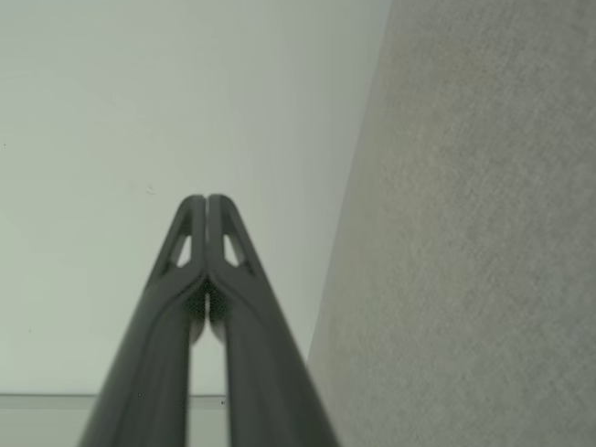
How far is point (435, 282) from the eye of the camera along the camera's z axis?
276 mm

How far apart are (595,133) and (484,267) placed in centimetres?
8.2

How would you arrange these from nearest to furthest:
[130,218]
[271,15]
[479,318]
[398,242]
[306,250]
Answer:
[479,318] → [398,242] → [271,15] → [130,218] → [306,250]

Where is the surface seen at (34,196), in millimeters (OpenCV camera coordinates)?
(-423, -40, 652)

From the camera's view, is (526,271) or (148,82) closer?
(526,271)

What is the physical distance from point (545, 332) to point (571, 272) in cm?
2.9

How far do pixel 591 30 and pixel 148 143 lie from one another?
1.844 ft

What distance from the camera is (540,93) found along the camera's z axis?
19.5 cm

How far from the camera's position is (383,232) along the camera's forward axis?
0.349 m

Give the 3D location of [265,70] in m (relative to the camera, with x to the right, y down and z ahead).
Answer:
(-0.042, -0.206, 0.592)

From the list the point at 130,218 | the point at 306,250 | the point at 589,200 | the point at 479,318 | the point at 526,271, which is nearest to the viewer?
the point at 589,200

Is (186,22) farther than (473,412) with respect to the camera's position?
Yes

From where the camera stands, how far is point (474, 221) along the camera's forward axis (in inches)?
9.45

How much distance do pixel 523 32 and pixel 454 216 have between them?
0.095 meters

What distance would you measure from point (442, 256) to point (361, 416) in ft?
0.614

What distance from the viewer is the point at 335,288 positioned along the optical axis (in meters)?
0.470

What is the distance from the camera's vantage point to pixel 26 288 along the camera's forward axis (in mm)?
773

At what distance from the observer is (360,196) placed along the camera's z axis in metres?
0.397

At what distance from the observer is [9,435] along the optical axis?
872 millimetres

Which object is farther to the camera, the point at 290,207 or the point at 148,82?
the point at 290,207

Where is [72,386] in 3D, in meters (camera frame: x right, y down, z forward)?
(-0.518, 0.383, 0.981)

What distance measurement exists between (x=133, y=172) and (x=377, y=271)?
0.443m

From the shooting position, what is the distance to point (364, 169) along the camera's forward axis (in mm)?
389
